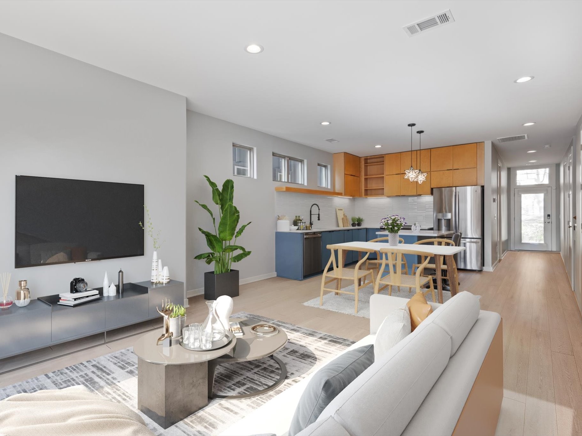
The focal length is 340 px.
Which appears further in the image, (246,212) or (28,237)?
(246,212)

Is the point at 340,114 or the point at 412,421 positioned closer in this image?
the point at 412,421

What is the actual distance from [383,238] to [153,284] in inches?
148

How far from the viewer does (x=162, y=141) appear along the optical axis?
13.3 feet

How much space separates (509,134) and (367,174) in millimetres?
3270

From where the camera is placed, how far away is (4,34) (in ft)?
9.31

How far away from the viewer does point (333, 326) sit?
366 cm

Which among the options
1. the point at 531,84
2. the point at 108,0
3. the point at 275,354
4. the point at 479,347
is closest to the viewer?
the point at 479,347

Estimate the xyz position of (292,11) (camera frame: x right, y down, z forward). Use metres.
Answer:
(0.01, -1.55, 2.55)

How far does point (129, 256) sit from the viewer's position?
12.2ft

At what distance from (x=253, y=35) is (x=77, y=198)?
7.41 feet

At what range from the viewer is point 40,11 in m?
2.52

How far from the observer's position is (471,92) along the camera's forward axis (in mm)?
4252

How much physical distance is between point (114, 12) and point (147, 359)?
2483 millimetres

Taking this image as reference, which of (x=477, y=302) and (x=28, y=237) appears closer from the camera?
(x=477, y=302)

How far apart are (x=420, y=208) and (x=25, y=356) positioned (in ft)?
25.6

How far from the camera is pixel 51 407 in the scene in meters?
1.27

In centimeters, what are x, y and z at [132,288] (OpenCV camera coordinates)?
(-172, 76, 363)

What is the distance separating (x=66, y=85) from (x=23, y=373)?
101 inches

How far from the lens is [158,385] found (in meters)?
1.98

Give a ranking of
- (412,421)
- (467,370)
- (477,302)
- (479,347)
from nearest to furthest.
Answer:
(412,421) → (467,370) → (479,347) → (477,302)

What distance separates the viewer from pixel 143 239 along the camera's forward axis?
3.83 meters

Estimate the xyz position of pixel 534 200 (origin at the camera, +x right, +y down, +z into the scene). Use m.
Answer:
(7.73, -0.57, 11.05)
